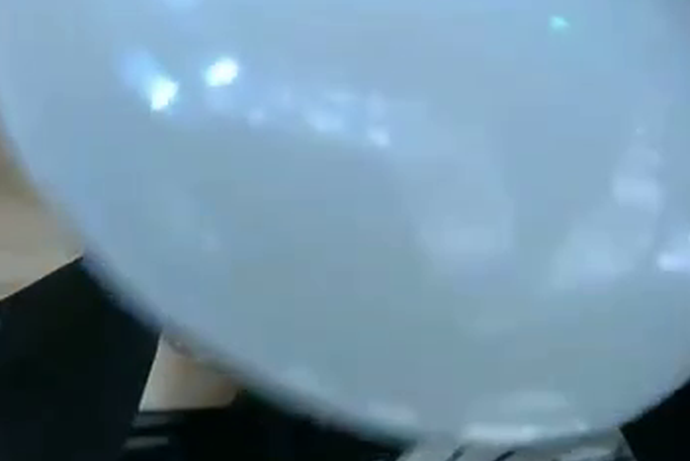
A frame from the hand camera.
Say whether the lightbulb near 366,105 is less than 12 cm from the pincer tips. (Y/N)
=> Y.
